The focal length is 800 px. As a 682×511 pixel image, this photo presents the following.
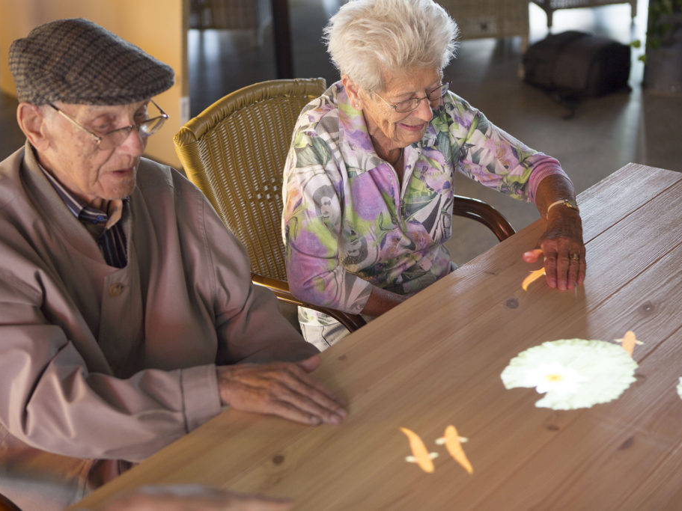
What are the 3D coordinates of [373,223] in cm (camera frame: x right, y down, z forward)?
(8, -8, 202)

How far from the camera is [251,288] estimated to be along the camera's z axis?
1.74m

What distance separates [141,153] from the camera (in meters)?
1.50

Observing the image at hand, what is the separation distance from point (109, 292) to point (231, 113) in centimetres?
83

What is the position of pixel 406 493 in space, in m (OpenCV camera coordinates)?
(0.10, 0.35, 1.17)

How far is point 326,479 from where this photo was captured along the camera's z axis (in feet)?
3.94

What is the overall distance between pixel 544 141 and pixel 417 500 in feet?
12.0

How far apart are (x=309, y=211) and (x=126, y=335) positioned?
53 cm

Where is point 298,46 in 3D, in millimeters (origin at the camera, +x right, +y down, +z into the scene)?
(-337, -1657, 6310)

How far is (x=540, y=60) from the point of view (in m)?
5.15

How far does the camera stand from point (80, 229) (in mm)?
1490

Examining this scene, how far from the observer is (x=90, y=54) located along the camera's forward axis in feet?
4.52

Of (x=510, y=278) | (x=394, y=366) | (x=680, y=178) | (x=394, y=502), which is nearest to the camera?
(x=394, y=502)

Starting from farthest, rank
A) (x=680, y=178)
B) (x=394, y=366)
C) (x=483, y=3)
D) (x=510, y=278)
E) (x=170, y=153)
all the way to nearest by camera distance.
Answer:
(x=483, y=3) → (x=170, y=153) → (x=680, y=178) → (x=510, y=278) → (x=394, y=366)

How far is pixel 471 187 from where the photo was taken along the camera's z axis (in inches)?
164

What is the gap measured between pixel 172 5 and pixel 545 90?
8.02 ft

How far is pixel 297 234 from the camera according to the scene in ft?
6.18

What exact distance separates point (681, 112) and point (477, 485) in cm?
425

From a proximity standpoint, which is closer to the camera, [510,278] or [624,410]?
[624,410]

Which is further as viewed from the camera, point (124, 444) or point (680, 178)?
point (680, 178)

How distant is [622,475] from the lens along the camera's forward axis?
3.89 ft

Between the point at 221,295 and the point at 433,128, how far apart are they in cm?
74

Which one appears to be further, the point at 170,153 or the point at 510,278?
the point at 170,153
